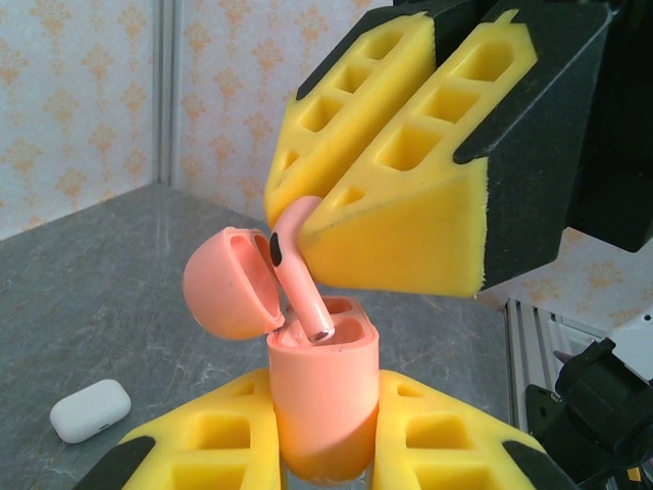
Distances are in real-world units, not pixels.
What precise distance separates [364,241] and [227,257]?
27 mm

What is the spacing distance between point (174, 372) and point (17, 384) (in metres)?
0.14

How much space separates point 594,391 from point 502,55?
1.262ft

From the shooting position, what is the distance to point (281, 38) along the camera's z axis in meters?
0.67

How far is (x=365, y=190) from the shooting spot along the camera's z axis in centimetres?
7.8

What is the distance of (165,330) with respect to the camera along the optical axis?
0.48 metres

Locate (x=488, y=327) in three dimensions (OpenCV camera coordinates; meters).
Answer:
(0.257, 0.125, 0.617)

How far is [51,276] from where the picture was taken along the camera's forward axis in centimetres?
51.4

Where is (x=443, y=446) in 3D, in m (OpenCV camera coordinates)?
(0.021, 0.035, 0.070)

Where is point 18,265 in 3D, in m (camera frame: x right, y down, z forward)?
(-0.395, 0.026, 0.518)

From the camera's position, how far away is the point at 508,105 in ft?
0.23

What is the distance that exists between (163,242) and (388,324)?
1.207ft

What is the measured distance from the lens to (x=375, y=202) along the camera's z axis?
75mm

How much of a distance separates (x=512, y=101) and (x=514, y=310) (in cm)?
68.4

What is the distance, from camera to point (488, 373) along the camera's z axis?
52.8 centimetres

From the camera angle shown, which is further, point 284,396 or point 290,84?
point 290,84

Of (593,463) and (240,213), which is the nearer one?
(593,463)

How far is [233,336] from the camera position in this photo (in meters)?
0.07

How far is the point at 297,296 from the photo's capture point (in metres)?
0.08

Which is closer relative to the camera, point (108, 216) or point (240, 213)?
point (108, 216)

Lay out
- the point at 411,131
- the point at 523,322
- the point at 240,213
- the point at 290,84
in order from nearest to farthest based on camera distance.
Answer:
the point at 411,131, the point at 523,322, the point at 290,84, the point at 240,213

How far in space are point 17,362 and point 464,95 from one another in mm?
484

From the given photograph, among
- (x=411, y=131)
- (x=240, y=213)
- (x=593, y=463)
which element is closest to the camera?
(x=411, y=131)
